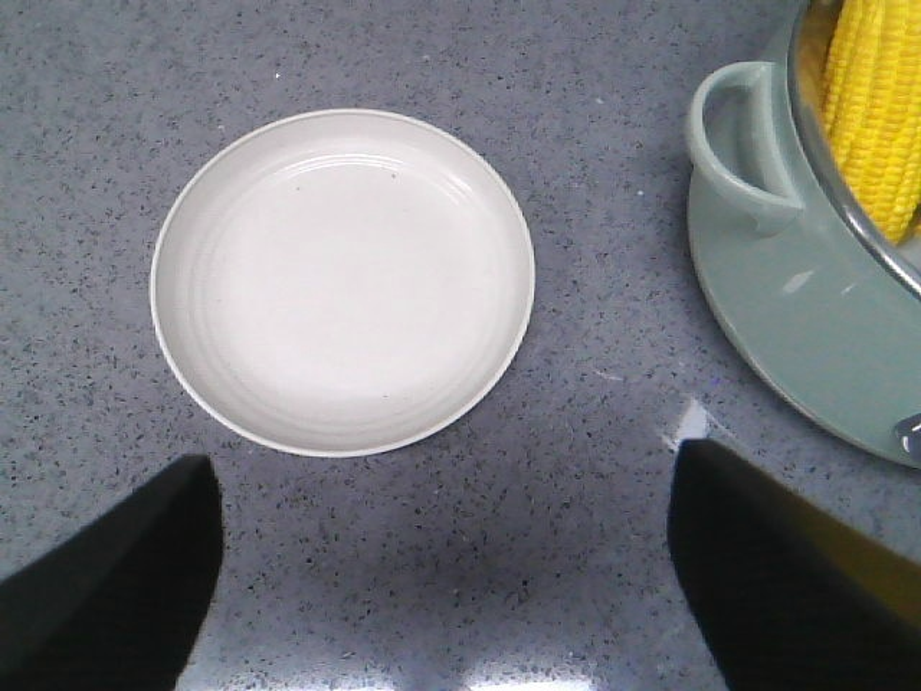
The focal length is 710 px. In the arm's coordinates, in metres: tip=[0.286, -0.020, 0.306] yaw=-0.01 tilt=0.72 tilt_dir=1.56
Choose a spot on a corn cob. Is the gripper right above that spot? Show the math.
Corn cob: at (871, 108)
Going straight down, the gripper lands at: (431, 545)
Offset right in the image: about 0.176 m
Offset up in the image: about 0.167 m
Image right, in the arm's axes = (cos(yaw), sin(yaw)) = (cos(-0.01), sin(-0.01)) = (1.000, -0.010)
Image up, in the arm's axes = (-sin(yaw), cos(yaw)) = (0.010, 1.000)
Move = offset right * image right + offset up * image up = 0.176 * (1.000, -0.010) + 0.167 * (0.010, 1.000) = (0.178, 0.165) m
New position = tip + move = (0.286, -0.020) + (0.178, 0.165) = (0.464, 0.145) m
Length of the move = sqrt(0.178^2 + 0.165^2) = 0.243 m
Lined up (within 0.02 m)? 0.243 >= 0.02, so no
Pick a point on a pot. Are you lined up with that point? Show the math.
Pot: at (808, 288)
Going straight down, the gripper lands at: (431, 545)
Offset right in the image: about 0.150 m
Offset up in the image: about 0.097 m
Image right, in the arm's axes = (cos(yaw), sin(yaw)) = (cos(-0.01), sin(-0.01)) = (1.000, -0.010)
Image up, in the arm's axes = (-sin(yaw), cos(yaw)) = (0.010, 1.000)
Move = offset right * image right + offset up * image up = 0.150 * (1.000, -0.010) + 0.097 * (0.010, 1.000) = (0.151, 0.096) m
New position = tip + move = (0.286, -0.020) + (0.151, 0.096) = (0.437, 0.076) m
Length of the move = sqrt(0.151^2 + 0.096^2) = 0.179 m
Lined up (within 0.02 m)? 0.179 >= 0.02, so no
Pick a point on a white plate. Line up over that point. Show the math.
White plate: at (343, 272)
Going straight down, the gripper lands at: (431, 545)
Offset right in the image: about -0.049 m
Offset up in the image: about 0.139 m
Image right, in the arm's axes = (cos(yaw), sin(yaw)) = (cos(-0.01), sin(-0.01)) = (1.000, -0.010)
Image up, in the arm's axes = (-sin(yaw), cos(yaw)) = (0.010, 1.000)
Move = offset right * image right + offset up * image up = -0.049 * (1.000, -0.010) + 0.139 * (0.010, 1.000) = (-0.048, 0.139) m
New position = tip + move = (0.286, -0.020) + (-0.048, 0.139) = (0.238, 0.119) m
Length of the move = sqrt((-0.048)^2 + 0.139^2) = 0.147 m
Lined up already (within 0.02 m)? 0.147 >= 0.02, so no
